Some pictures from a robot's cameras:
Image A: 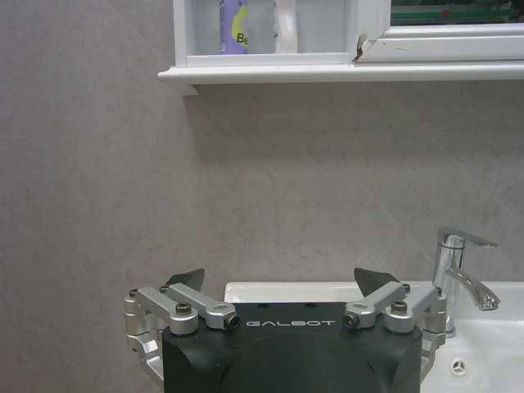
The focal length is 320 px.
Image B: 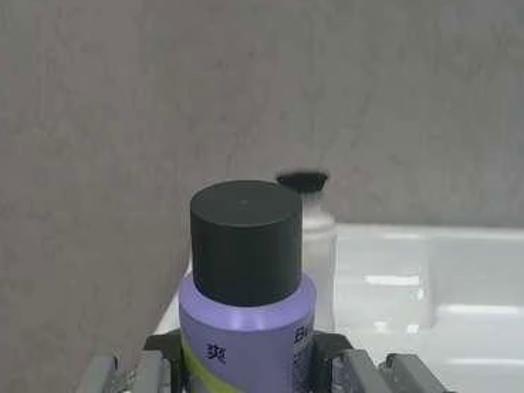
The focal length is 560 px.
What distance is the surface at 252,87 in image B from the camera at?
About 52.1 cm.
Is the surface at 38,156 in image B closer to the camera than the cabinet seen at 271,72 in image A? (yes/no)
No.
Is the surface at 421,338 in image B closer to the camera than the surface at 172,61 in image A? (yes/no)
Yes.
